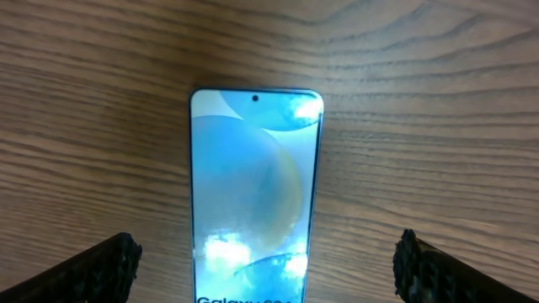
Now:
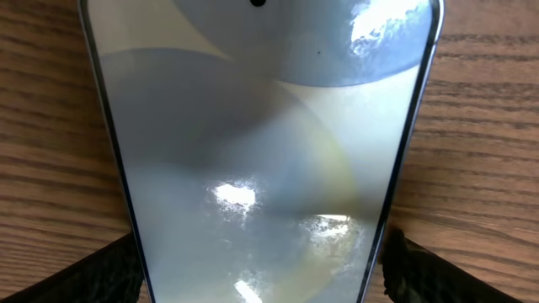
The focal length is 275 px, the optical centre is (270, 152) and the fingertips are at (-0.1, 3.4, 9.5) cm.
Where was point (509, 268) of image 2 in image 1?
[389, 229]
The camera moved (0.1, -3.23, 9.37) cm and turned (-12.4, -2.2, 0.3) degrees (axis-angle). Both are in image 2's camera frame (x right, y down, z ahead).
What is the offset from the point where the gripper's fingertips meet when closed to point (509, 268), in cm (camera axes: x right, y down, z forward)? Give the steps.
Same point in image 1: (389, 229)
Lens distortion: small
With the camera's turn undone = (389, 229) rotated by (12.4, 2.2, -0.3) degrees = (397, 168)
Disparity in x = 397 − 509 = -112 px
Pixels from centre = 397 − 270 = 127 px
Depth = (focal length × move right − pixels from centre × move ahead) ÷ disparity = (275 × 0.1 − 127 × 9.37) ÷ (-112) = (27.5 − 1189.99) ÷ (-112) = -1162.49 ÷ (-112) = 10.4 cm
Right of the camera ≈ 9.2 cm
Down from the camera ≈ 4.5 cm
From the fingertips = (right, down, depth) − fingertips = (9.2, 4.5, 10.4) − (-0.1, 3.4, 9.5) = (9.3, 1.1, 0.9) cm
Between the fingers? no
